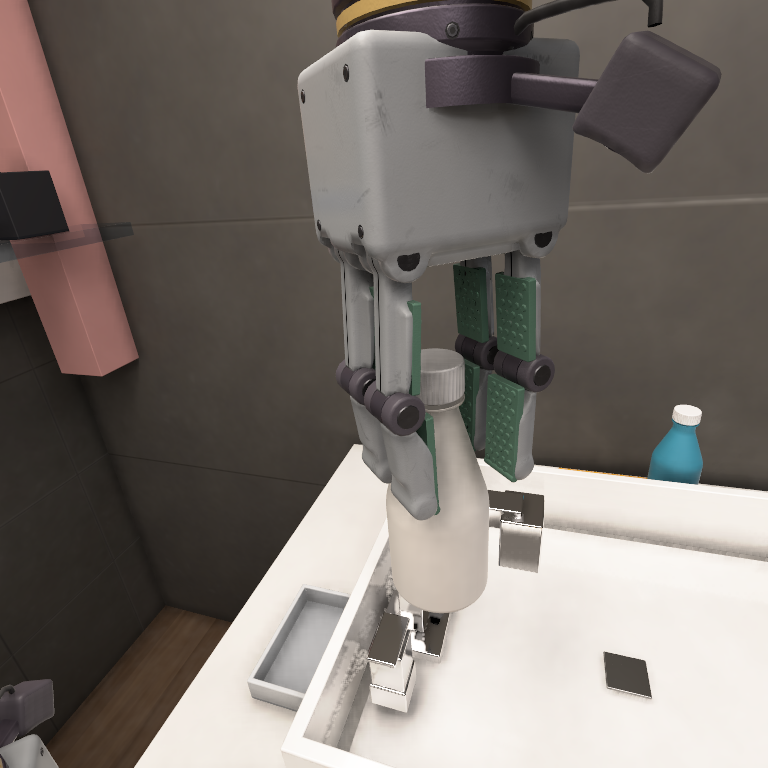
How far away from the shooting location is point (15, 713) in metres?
0.28

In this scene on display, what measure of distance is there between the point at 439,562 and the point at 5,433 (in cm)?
121.5

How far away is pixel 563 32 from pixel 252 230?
1.915 feet

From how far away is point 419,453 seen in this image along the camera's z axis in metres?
0.18

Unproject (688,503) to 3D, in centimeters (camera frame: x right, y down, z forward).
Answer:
(42.7, 16.7, 66.8)

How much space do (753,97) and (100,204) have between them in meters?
1.12

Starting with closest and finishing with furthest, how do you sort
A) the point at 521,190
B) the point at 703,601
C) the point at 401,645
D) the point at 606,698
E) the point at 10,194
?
the point at 521,190 < the point at 401,645 < the point at 606,698 < the point at 703,601 < the point at 10,194

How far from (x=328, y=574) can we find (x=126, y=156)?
85.6cm

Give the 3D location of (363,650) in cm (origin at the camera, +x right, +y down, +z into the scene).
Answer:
(-2.4, 30.8, 55.2)

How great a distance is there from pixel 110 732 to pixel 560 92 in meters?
1.66

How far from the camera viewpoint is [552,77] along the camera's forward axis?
0.13m

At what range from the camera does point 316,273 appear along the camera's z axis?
0.90 meters

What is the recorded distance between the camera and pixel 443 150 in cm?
14.2

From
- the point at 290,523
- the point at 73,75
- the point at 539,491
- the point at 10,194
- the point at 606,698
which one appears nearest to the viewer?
the point at 606,698

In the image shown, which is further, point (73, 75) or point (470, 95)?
point (73, 75)

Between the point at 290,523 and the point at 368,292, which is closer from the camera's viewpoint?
the point at 368,292

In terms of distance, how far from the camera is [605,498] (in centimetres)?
70.5

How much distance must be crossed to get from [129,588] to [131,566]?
0.216ft

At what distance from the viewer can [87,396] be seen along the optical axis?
4.115 ft

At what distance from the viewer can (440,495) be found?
0.21 m

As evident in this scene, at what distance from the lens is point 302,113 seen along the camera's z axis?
167 millimetres

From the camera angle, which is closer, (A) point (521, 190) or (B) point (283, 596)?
(A) point (521, 190)

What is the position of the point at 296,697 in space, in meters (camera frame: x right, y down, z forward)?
(-0.094, 0.336, 0.512)
